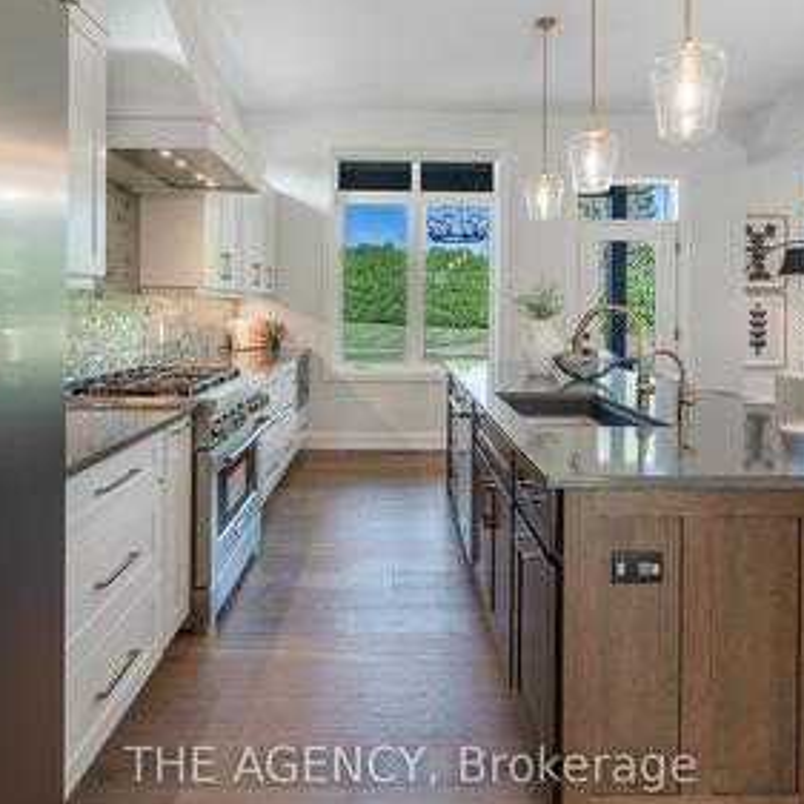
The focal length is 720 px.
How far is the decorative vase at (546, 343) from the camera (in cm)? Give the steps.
Opposite edges: (543, 319), (543, 376)
Physical size ≈ 31.1 cm
Apparent size = 376 - 319 = 57 px
Depth = focal length * physical size / apparent size = 720 * 31.1 / 57 = 392.8 cm
